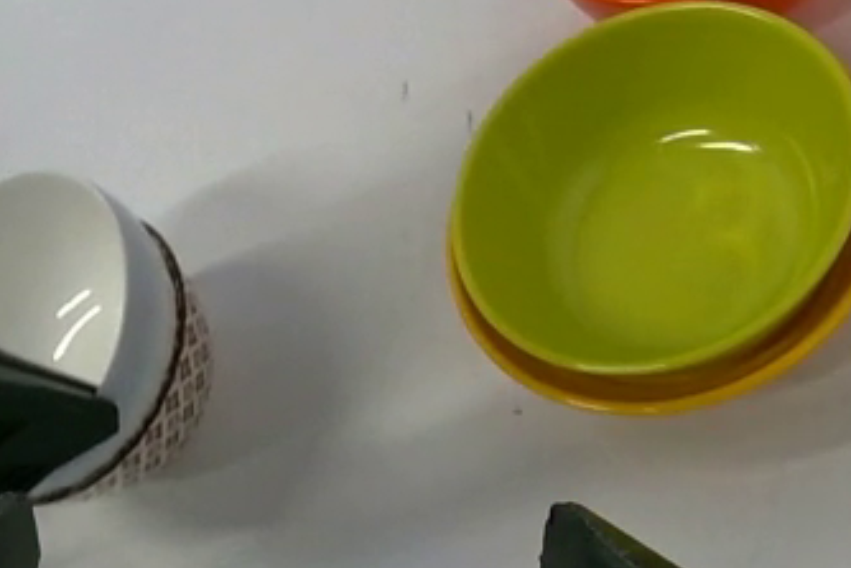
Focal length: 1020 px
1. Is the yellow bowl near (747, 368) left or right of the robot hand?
right
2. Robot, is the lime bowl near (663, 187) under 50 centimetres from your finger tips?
yes
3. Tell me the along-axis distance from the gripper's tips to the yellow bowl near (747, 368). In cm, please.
9.4
